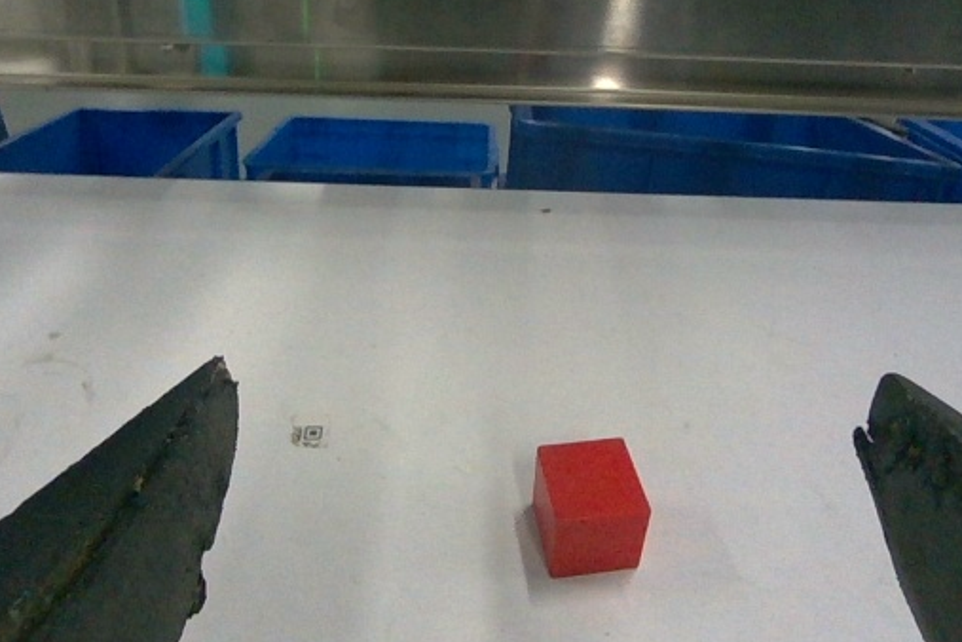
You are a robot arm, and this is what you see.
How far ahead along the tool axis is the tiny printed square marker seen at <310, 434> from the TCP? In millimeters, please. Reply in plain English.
The fingertips would draw level with the tiny printed square marker seen at <310, 434> after a forward move of 174 millimeters.
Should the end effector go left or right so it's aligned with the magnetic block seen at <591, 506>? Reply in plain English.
Relative to the gripper, the magnetic block seen at <591, 506> is on the right.
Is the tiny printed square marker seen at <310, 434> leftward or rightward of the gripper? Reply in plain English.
The side of the gripper that the tiny printed square marker seen at <310, 434> is on is the left.
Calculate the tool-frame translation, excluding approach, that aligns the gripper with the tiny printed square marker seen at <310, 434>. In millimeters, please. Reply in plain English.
The in-plane displacement from the gripper axis to the tiny printed square marker seen at <310, 434> amounts to 90 millimeters left and 188 millimeters down.
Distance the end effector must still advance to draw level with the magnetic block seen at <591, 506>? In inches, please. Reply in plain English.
The remaining forward travel before the fingers are even with the magnetic block seen at <591, 506> is 4.4 inches.
